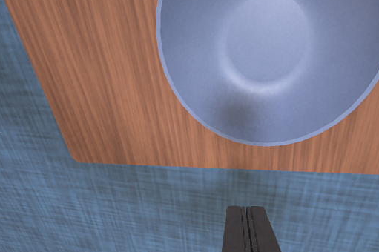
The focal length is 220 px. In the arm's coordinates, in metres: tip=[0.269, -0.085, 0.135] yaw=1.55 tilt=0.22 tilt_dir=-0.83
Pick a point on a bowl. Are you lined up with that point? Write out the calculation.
Bowl: pixel (276, 44)
Spot straight below the gripper: (255, 131)
Gap right in the picture ≈ 0.010 m
Gap up in the picture ≈ 0.073 m
Picture right, in the arm's axes = (cos(yaw), sin(yaw)) = (cos(1.55), sin(1.55)) = (0.021, 1.000)
Picture up, in the arm's axes = (-sin(yaw), cos(yaw)) = (-1.000, 0.021)
Move = gap right × picture right + gap up × picture up = 0.010 × (0.021, 1.000) + 0.073 × (-1.000, 0.021) = (-0.073, 0.012) m
New position = tip + move = (0.269, -0.085) + (-0.073, 0.012) = (0.196, -0.073) m
Distance to move = √((-0.073)² + 0.012²) = 0.074 m
Lined up (within 0.02 m)? 0.074 ≥ 0.02, so no
